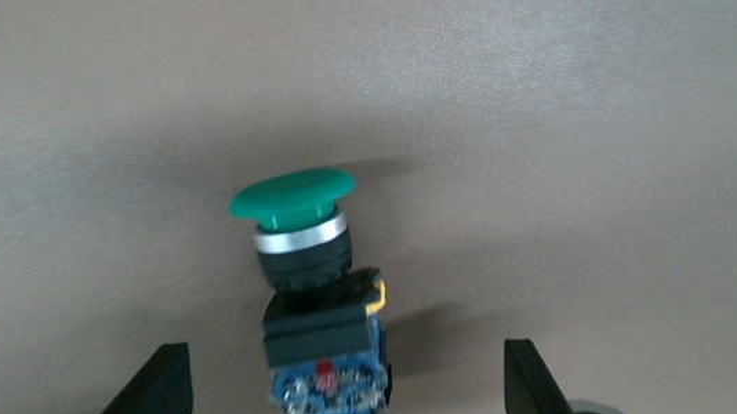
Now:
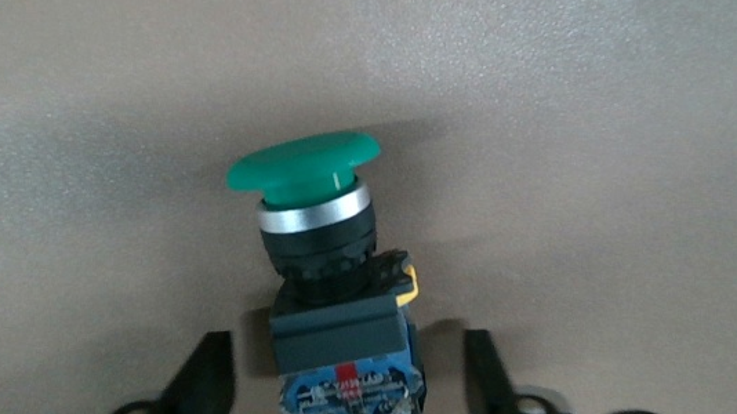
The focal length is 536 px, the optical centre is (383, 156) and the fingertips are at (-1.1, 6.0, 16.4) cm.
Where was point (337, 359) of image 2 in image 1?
[317, 356]
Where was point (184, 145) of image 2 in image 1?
[193, 176]
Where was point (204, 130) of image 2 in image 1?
[210, 164]
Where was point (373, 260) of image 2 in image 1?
[348, 275]
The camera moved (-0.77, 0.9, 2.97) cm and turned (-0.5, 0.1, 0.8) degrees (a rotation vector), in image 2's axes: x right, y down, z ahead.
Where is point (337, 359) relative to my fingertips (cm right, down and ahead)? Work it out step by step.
In image 1: (317, 356)
Lens distortion: small
Without the rotation = (317, 356) rotated by (0.5, -0.1, -0.8) degrees = (319, 352)
Shift in x = 319 - 337 = -18 px
Pixels from centre = 319 - 383 = -64 px
Depth = (focal length × move right - pixels from centre × move ahead) / shift = (536 × (-0.77) - (-64) × 2.97) / (-18) = (-412.72 - (-190.08)) / (-18) = -222.64 / (-18) = 12.4 cm
Right of the camera = (x - centre x) × depth / focal length = (337 - 383) × 12.4 / 536 = -1.1 cm
Down from the camera = (y - centre y) × depth / focal length = (359 - 156) × 12.4 / 536 = 4.7 cm
From the fingertips = (right, down, depth) - fingertips = (-1.1, 4.7, 12.4) - (-1.1, 6.0, 16.4) = (0.0, -1.3, -4.0) cm
Would the fingertips close on that exact spot? maybe
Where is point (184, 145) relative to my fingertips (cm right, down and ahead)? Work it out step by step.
In image 1: (193, 176)
Lens distortion: small
Without the rotation = (193, 176) rotated by (0.5, -0.1, -0.8) degrees = (192, 174)
Shift in y = 174 - 145 = 29 px
Pixels from centre = 174 - 156 = 18 px
Depth = (focal length × move down - pixels from centre × move ahead) / shift = (536 × 0.9 - 18 × 2.97) / 29 = (482.4 - 53.46) / 29 = 428.94 / 29 = 14.8 cm
Right of the camera = (x - centre x) × depth / focal length = (184 - 383) × 14.8 / 536 = -5.5 cm
Down from the camera = (y - centre y) × depth / focal length = (145 - 156) × 14.8 / 536 = -0.3 cm
From the fingertips = (right, down, depth) - fingertips = (-5.5, -0.3, 14.8) - (-1.1, 6.0, 16.4) = (-4.4, -6.3, -1.6) cm
Would the fingertips close on that exact spot? no
